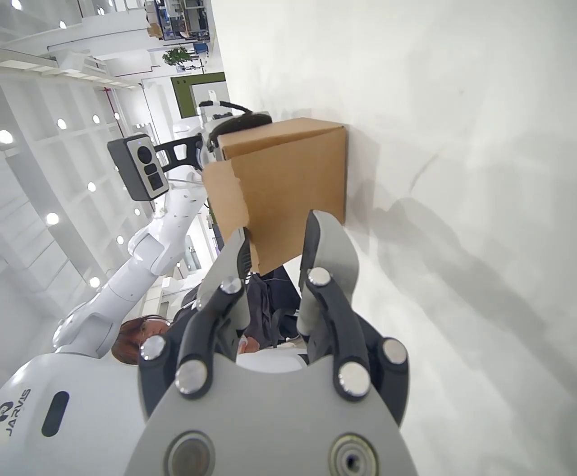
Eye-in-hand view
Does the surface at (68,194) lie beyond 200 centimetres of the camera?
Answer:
Yes.
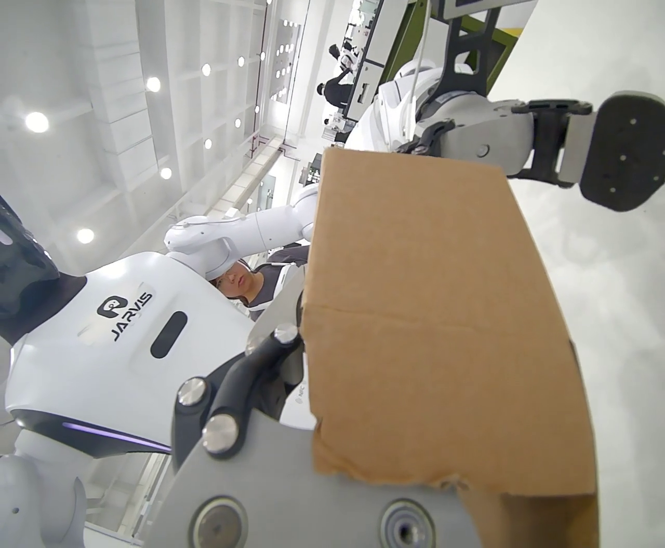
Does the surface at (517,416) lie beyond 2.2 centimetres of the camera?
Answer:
Yes.
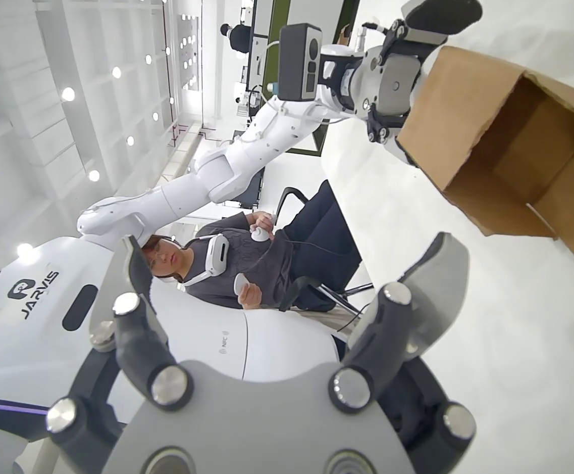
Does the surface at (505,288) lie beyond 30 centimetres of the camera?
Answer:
No.
